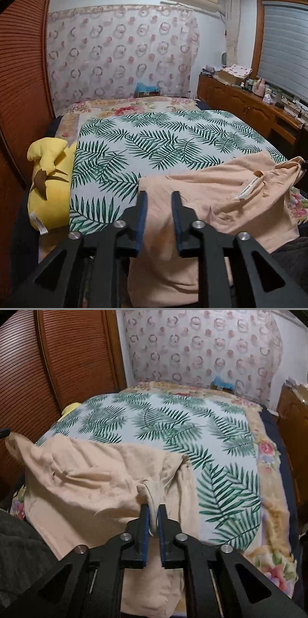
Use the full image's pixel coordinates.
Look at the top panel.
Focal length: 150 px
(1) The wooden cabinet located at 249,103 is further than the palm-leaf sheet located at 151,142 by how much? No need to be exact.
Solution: Depth difference is 0.96 m.
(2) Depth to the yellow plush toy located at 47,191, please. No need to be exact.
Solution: Maybe 0.34 m.
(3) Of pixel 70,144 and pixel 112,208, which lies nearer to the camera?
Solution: Should be pixel 112,208.
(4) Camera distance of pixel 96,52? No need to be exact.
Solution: Approximately 1.58 m.
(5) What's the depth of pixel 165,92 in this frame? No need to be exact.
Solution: Roughly 2.18 m from the viewpoint.
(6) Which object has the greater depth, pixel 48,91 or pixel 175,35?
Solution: Pixel 175,35 is more distant.
